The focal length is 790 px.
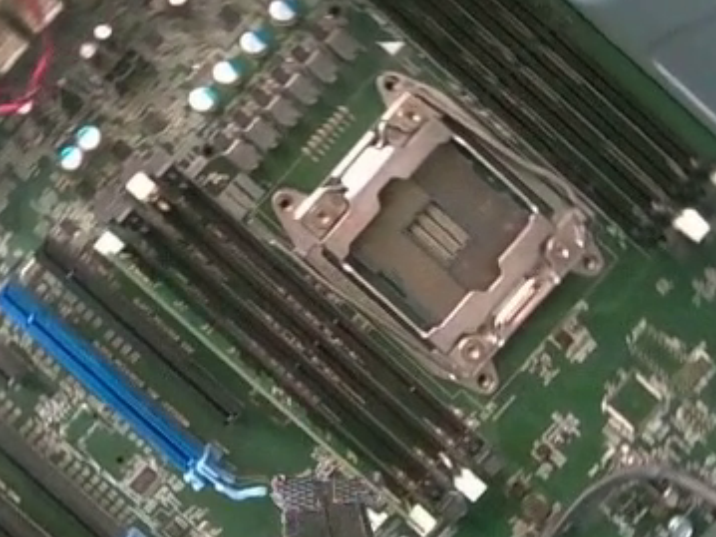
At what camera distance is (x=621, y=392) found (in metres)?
0.293

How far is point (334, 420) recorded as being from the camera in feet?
0.926

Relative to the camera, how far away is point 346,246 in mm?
271

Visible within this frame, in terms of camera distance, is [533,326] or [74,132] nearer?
[74,132]

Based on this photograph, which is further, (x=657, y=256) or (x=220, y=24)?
(x=657, y=256)

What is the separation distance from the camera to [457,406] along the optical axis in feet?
0.942

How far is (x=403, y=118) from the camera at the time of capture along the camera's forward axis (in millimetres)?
271

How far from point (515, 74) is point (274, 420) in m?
0.148

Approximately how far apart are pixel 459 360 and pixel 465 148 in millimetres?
74

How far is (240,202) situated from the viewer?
275mm

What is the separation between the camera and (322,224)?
0.888 ft

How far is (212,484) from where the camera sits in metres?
0.271

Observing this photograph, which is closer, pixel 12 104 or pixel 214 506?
pixel 12 104

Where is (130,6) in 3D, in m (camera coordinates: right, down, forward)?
(-0.080, -0.093, 0.267)

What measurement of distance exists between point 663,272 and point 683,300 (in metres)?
0.012

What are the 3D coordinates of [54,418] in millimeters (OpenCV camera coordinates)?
(-108, 53, 275)

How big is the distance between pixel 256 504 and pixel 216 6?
0.177m

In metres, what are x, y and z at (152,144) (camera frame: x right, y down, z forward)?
(-0.073, -0.044, 0.271)

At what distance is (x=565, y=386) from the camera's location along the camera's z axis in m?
0.291

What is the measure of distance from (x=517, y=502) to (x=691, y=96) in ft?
0.508
